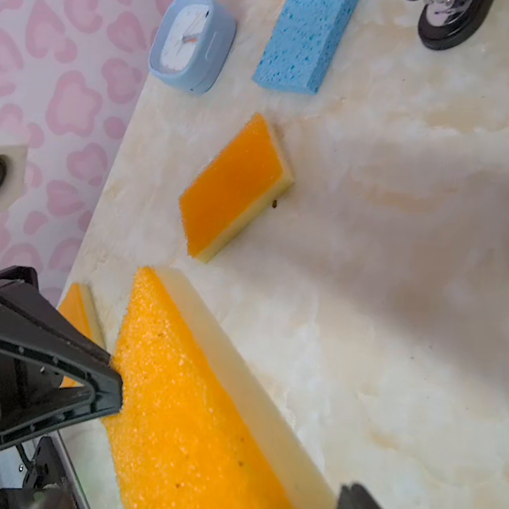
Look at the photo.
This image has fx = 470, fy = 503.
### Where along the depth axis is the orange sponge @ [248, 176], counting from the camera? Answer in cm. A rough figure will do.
39 centimetres

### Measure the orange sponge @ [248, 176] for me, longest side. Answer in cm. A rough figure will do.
12 centimetres

